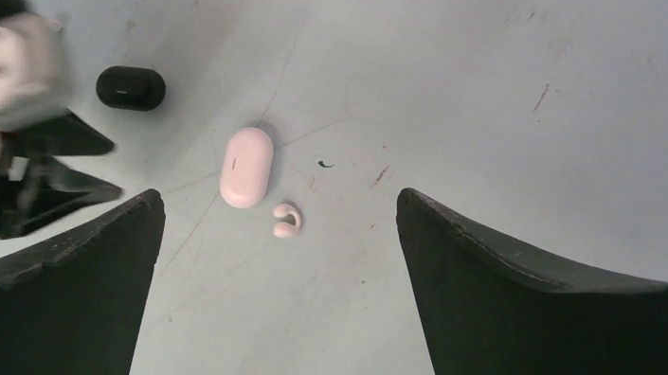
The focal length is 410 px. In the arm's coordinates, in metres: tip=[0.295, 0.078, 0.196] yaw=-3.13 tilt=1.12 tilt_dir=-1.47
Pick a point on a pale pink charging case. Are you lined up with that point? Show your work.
Pale pink charging case: pixel (250, 147)
Where the gripper would land if it went straight down: (324, 221)
Error right in the picture ≈ -0.056 m
Error up in the picture ≈ 0.059 m
Picture right, in the arm's axes = (cos(yaw), sin(yaw)) = (cos(-3.13), sin(-3.13)) = (-1.000, -0.012)
Picture up, in the arm's axes = (-sin(yaw), cos(yaw)) = (0.012, -1.000)
Move = error right × picture right + error up × picture up = -0.056 × (-1.000, -0.012) + 0.059 × (0.012, -1.000) = (0.057, -0.058) m
Target = tip + move = (0.295, 0.078) + (0.057, -0.058) = (0.352, 0.020) m
Distance to move = √(0.057² + (-0.058)²) = 0.081 m
Lined up (within 0.02 m)? 0.081 ≥ 0.02, so no
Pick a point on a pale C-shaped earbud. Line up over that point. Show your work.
Pale C-shaped earbud: pixel (286, 228)
Where the gripper would land if it went straight down: (324, 221)
Error right in the picture ≈ -0.030 m
Error up in the picture ≈ -0.006 m
Picture right, in the arm's axes = (cos(yaw), sin(yaw)) = (cos(-3.13), sin(-3.13)) = (-1.000, -0.012)
Picture up, in the arm's axes = (-sin(yaw), cos(yaw)) = (0.012, -1.000)
Move = error right × picture right + error up × picture up = -0.030 × (-1.000, -0.012) + (-0.006) × (0.012, -1.000) = (0.030, 0.006) m
Target = tip + move = (0.295, 0.078) + (0.030, 0.006) = (0.325, 0.084) m
Distance to move = √(0.030² + 0.006²) = 0.031 m
Lined up already (within 0.02 m)? 0.031 ≥ 0.02, so no
